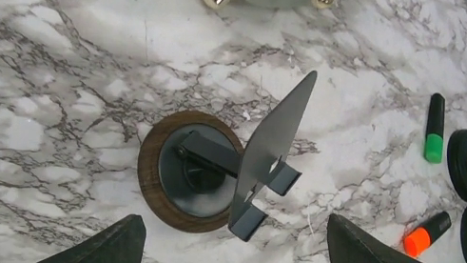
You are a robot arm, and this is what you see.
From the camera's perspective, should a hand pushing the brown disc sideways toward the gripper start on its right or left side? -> left
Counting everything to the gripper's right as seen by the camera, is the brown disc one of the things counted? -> no
